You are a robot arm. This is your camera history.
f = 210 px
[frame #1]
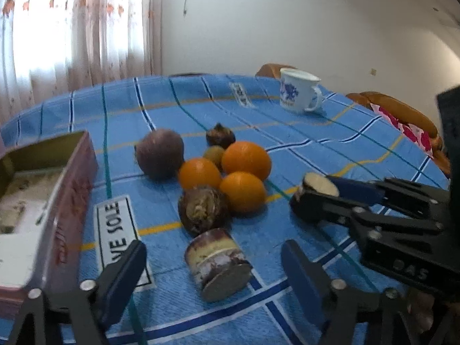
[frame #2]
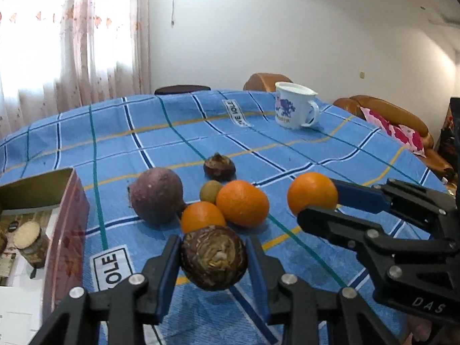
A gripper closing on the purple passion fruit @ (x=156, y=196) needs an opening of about 4.9 cm.
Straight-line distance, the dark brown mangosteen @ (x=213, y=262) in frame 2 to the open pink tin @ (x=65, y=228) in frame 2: 11.6 cm.
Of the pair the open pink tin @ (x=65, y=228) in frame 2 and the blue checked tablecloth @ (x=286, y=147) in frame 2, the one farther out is the blue checked tablecloth.
